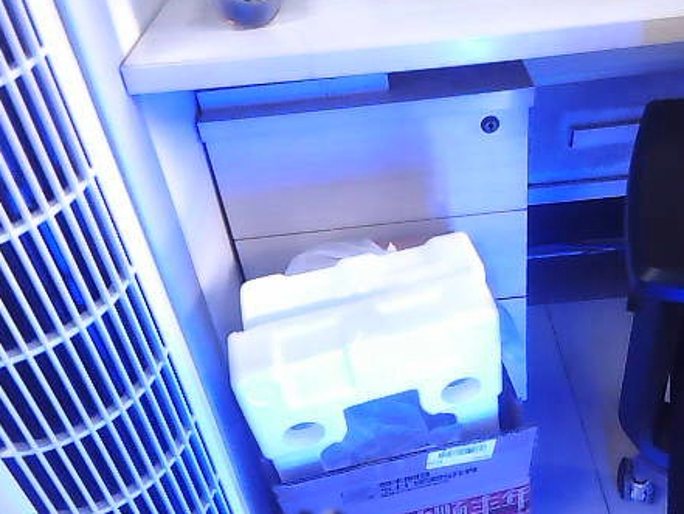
Need the farther of the surface at x=557, y=423 and the surface at x=292, y=351 from the camera. The surface at x=557, y=423 is farther.
Is the gap between the camera and the surface at x=17, y=235 smaller than 10 in? Reply YES or NO. NO
Ranking the surface at x=520, y=10 and the surface at x=478, y=165 by distance from the camera, which comes out farther? The surface at x=478, y=165 is the more distant one.
